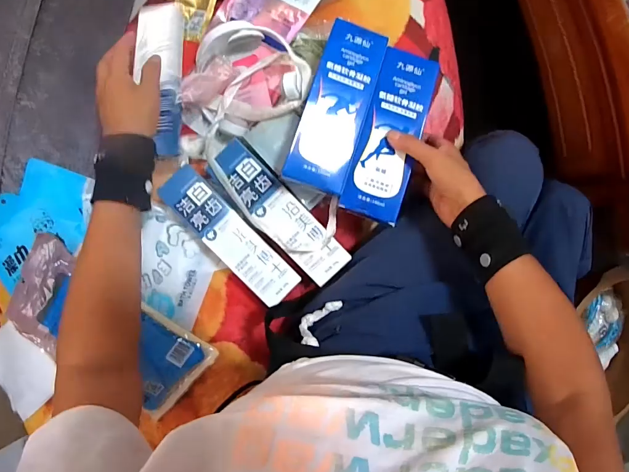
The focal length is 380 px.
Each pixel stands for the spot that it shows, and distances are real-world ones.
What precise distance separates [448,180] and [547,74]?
1.698 ft

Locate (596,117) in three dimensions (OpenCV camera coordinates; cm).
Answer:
(48.5, -20.8, 49.2)

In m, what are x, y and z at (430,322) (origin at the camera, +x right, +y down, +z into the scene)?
(0.107, 0.078, 0.329)

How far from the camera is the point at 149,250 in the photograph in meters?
0.420

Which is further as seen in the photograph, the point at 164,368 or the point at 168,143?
the point at 164,368

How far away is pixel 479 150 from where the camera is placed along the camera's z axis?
0.392 metres

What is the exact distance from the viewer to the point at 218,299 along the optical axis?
1.459 feet

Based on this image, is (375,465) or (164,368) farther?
(164,368)

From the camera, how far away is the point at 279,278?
41.1 centimetres

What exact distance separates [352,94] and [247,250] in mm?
197

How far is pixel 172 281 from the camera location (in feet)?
1.416

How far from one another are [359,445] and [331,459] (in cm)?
1.7

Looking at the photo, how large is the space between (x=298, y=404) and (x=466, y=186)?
0.239 metres

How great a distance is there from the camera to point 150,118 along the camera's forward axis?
291 mm

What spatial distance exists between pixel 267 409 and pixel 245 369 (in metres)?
0.287

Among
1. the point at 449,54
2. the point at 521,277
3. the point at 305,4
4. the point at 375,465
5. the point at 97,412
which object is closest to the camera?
the point at 375,465

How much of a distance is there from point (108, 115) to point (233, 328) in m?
0.287

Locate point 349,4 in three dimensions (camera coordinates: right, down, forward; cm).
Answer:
(4.6, -27.5, 39.1)

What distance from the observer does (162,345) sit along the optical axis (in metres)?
0.433

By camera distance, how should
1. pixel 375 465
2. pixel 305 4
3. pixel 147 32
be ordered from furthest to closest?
pixel 305 4
pixel 147 32
pixel 375 465

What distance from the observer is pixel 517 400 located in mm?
297

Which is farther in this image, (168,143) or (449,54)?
(449,54)

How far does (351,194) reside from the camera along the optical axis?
1.216ft
